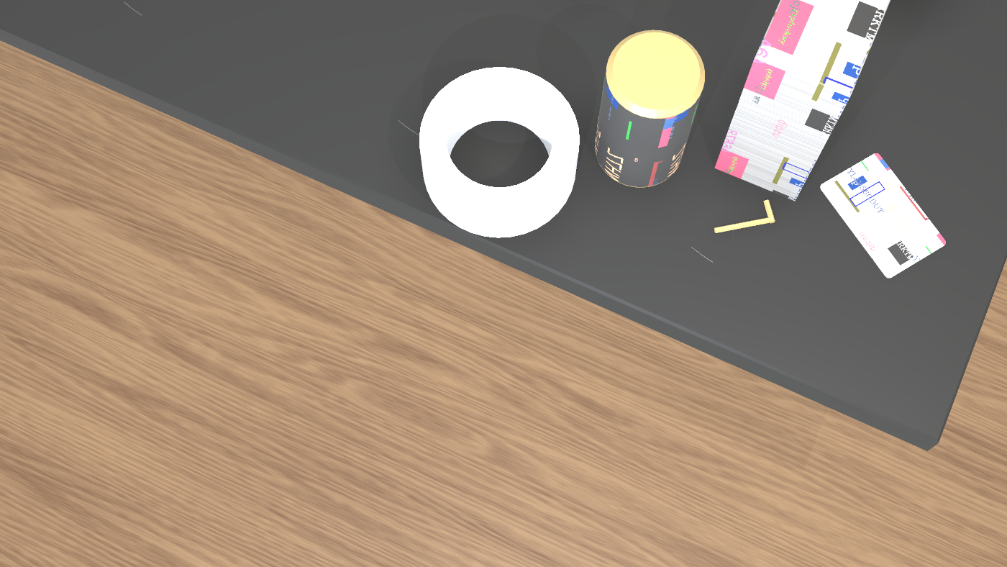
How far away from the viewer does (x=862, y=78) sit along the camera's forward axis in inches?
40.56

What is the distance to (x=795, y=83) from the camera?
85.3 centimetres

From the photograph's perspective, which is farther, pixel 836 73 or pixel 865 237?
pixel 865 237

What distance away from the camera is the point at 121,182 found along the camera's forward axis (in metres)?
1.786

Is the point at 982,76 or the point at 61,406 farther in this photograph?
the point at 61,406

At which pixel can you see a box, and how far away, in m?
(798, 90), 0.858 m

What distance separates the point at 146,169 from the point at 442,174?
3.115 ft

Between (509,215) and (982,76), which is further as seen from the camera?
(982,76)

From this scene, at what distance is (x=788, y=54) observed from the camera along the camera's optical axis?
0.847 metres

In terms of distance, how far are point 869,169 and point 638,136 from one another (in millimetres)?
202

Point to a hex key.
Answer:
[749,223]

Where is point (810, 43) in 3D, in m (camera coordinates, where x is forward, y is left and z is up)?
(0.849, -0.194, 0.151)

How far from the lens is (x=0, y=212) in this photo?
5.810ft

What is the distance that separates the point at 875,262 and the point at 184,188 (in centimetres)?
106.6

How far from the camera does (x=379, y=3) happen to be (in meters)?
1.051

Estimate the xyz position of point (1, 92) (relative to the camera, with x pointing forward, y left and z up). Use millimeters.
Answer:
(1829, 681, 259)

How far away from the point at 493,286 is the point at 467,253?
5.6 centimetres

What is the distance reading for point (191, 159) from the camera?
179.7 centimetres

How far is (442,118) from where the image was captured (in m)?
0.965
